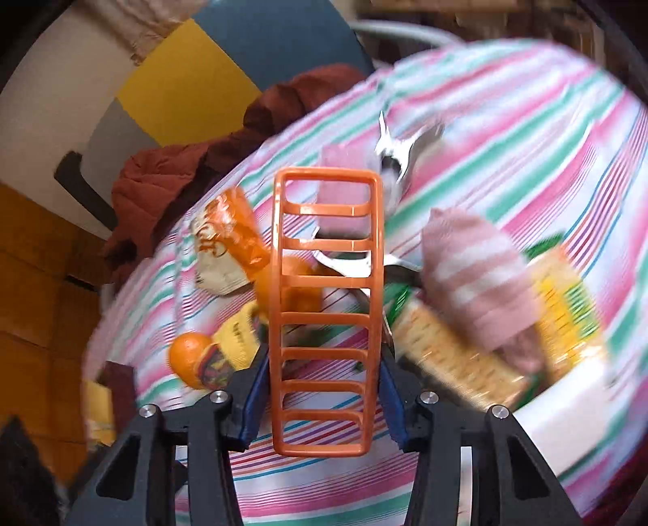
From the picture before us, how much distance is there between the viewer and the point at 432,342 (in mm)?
125

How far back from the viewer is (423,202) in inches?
7.00

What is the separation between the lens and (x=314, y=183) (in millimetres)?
237

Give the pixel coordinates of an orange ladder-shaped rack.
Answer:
(326, 307)

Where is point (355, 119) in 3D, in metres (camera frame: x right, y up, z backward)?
(0.041, 0.188, -0.242)

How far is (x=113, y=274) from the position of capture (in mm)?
441

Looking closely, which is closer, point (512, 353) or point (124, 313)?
point (512, 353)

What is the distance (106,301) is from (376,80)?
2.997 ft

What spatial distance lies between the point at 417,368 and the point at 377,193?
0.094m

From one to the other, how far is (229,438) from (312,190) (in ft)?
0.729

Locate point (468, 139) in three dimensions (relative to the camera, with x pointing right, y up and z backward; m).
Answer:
(0.136, 0.131, -0.171)

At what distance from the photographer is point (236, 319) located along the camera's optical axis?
16.4 cm

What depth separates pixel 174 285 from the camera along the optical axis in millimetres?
316

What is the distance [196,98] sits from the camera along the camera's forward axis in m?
0.541

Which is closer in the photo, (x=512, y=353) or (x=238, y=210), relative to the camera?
(x=512, y=353)

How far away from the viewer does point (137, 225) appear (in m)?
0.339

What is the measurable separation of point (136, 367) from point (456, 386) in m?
0.424

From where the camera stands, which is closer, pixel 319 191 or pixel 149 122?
pixel 319 191
